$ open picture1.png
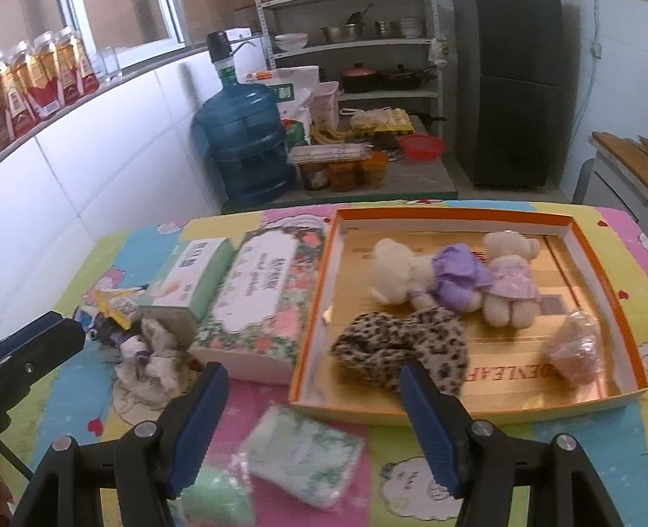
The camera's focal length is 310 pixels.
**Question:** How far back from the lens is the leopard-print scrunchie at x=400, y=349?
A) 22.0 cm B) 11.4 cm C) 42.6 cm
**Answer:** A) 22.0 cm

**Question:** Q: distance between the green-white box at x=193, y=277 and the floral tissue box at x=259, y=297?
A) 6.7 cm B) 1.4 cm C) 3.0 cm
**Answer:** A) 6.7 cm

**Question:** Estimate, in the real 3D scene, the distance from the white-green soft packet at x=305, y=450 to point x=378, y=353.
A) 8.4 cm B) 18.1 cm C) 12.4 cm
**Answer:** A) 8.4 cm

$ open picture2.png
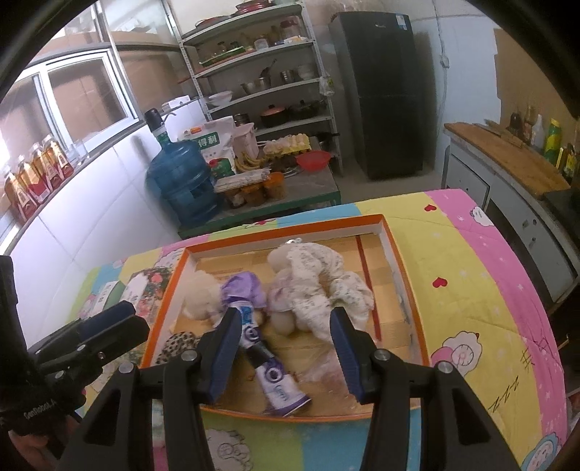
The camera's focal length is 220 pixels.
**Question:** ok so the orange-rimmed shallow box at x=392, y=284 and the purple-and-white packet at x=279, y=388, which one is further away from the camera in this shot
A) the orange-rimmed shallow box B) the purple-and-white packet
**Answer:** A) the orange-rimmed shallow box

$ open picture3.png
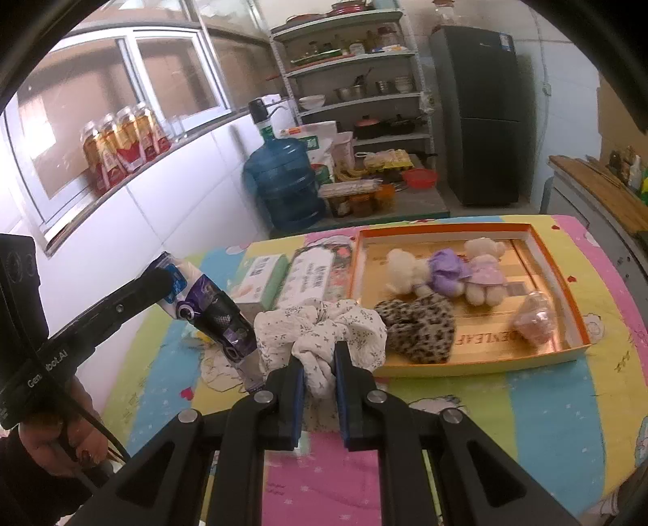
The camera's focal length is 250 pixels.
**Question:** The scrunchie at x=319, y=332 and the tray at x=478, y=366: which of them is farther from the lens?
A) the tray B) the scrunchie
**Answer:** A) the tray

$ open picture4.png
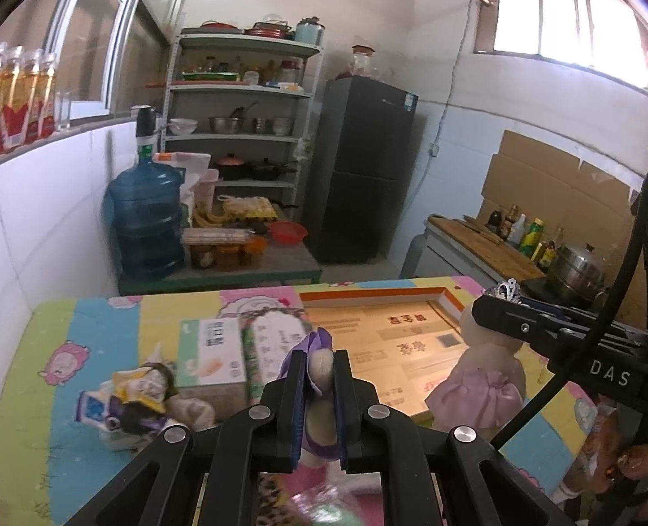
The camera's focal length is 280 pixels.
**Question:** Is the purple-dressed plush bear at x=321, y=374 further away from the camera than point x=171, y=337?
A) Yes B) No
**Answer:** B) No

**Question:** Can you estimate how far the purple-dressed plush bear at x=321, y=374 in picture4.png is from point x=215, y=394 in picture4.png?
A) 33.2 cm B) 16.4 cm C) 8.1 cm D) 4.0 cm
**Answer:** B) 16.4 cm

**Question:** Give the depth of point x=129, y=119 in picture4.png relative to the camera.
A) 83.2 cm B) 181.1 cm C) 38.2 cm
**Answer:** A) 83.2 cm

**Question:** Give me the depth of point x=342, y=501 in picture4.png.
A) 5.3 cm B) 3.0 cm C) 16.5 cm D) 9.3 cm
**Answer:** C) 16.5 cm

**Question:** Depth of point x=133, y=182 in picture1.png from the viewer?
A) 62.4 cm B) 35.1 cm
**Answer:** A) 62.4 cm

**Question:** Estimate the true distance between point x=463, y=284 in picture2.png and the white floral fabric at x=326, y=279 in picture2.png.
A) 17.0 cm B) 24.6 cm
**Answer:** A) 17.0 cm

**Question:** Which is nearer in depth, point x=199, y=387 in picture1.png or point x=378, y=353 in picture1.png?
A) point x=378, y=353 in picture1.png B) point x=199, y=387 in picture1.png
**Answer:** B) point x=199, y=387 in picture1.png

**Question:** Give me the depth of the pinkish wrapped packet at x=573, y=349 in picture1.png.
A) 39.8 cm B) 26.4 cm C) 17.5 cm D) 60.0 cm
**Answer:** C) 17.5 cm

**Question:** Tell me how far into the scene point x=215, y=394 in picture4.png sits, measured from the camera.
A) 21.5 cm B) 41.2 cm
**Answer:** A) 21.5 cm

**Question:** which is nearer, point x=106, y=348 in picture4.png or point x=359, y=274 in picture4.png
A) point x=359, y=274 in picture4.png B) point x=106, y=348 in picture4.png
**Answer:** B) point x=106, y=348 in picture4.png

